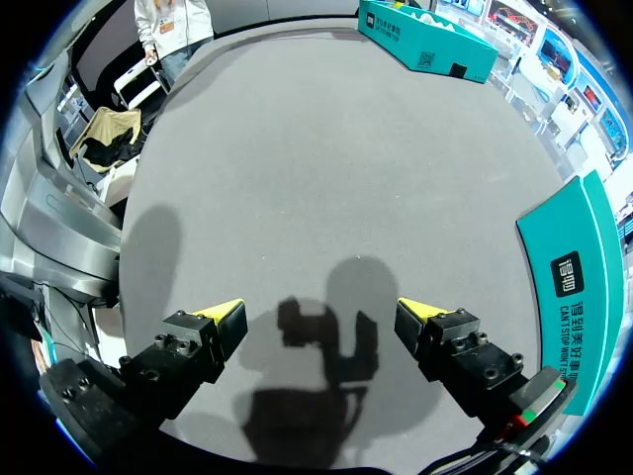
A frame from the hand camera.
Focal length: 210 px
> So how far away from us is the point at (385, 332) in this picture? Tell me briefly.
Looking through the camera, the point at (385, 332) is about 18.2 cm away.
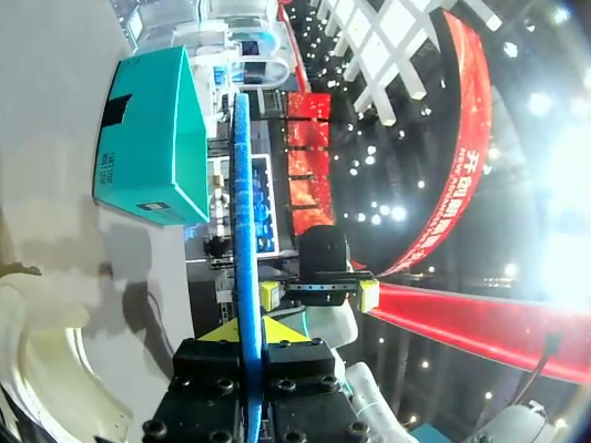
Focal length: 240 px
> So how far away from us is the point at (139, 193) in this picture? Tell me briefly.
Looking through the camera, the point at (139, 193) is about 28.9 cm away.
